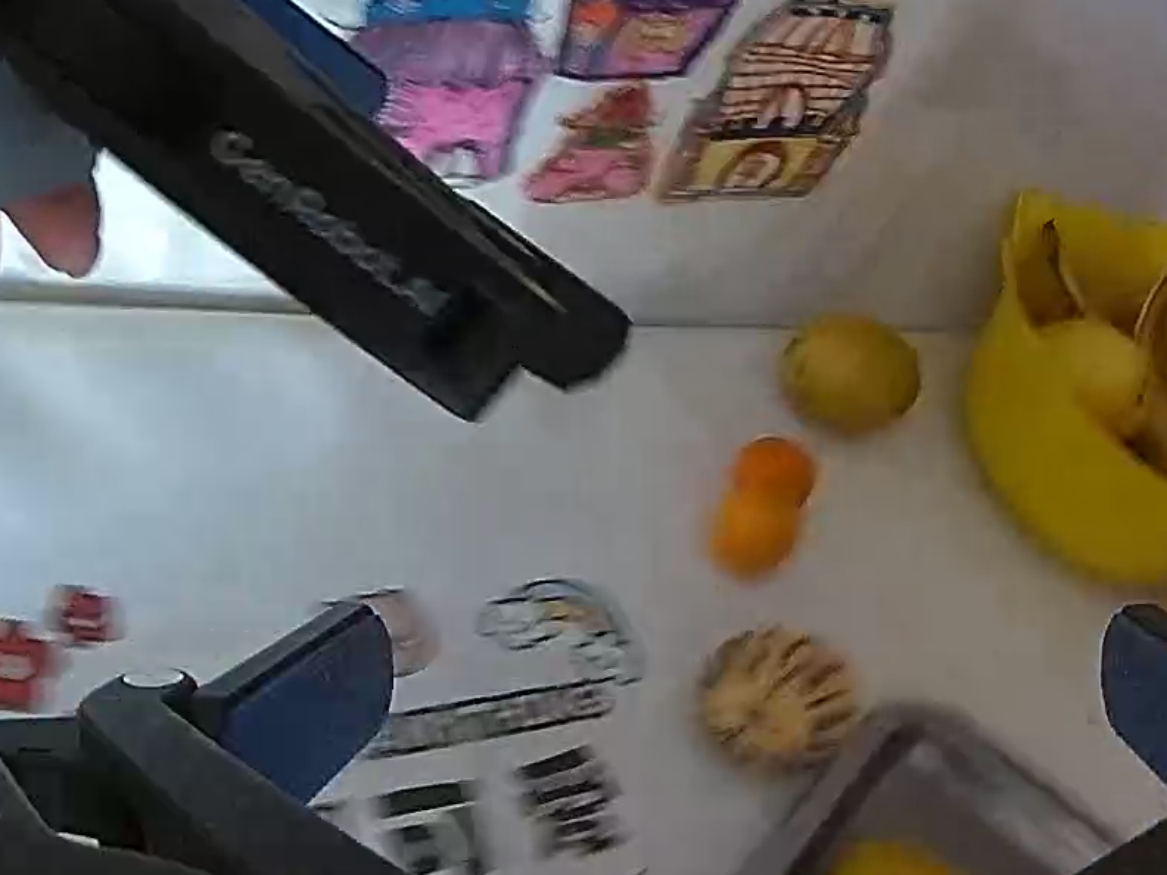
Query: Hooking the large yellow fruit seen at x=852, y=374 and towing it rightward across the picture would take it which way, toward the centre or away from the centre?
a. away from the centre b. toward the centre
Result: a
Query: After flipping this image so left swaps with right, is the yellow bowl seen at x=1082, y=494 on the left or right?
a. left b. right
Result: a
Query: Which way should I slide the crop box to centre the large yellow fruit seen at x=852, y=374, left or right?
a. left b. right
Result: b
